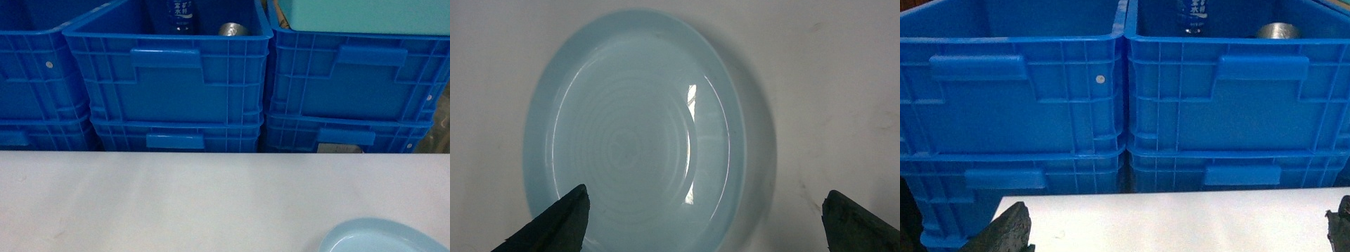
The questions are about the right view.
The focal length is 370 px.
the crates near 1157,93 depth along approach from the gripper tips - 0.327 meters
